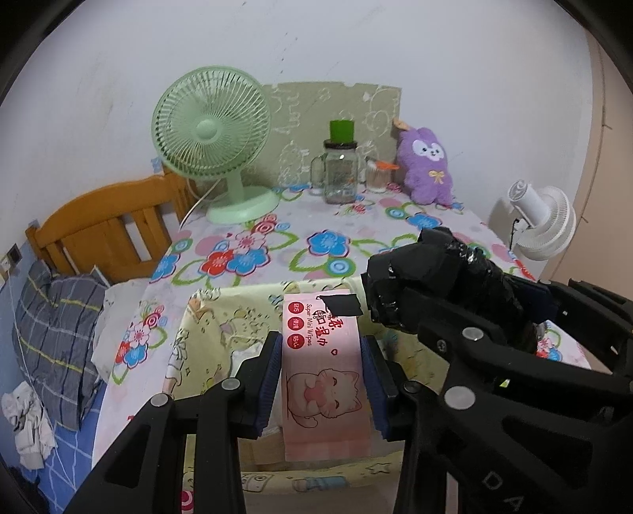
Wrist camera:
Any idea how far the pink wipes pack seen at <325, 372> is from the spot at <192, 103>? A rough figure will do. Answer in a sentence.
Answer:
The 3D distance between the pink wipes pack seen at <325, 372> and the spot at <192, 103> comes to 416 millimetres.
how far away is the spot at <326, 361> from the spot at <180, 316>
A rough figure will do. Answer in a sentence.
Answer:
Taking depth into account, the spot at <180, 316> and the spot at <326, 361> are 273 millimetres apart.
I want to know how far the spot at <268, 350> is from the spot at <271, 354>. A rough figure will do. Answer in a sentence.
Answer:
A straight line from the spot at <268, 350> to the spot at <271, 354> would be 4 millimetres long.
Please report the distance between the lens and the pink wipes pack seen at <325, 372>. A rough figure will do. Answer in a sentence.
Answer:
The z-distance from the camera to the pink wipes pack seen at <325, 372> is 110 millimetres.
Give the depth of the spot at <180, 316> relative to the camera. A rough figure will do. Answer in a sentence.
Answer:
The range from the camera to the spot at <180, 316> is 301 millimetres.
